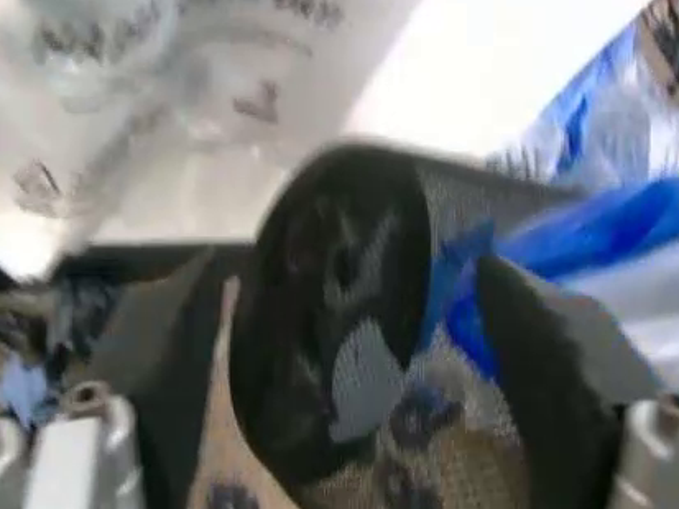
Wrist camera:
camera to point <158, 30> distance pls From the lens, point <158, 30> is about 25.9 centimeters away.
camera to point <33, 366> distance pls From the lens, point <33, 366> is about 42.4 centimeters away.
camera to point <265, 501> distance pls From the lens, point <265, 501> is about 52.7 centimeters away.
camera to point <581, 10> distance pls From the lens, point <581, 10> is about 51.9 centimeters away.
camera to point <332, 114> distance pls From the lens, point <332, 114> is about 42.8 centimeters away.
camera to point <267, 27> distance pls From the lens, point <267, 27> is about 34.6 centimeters away.
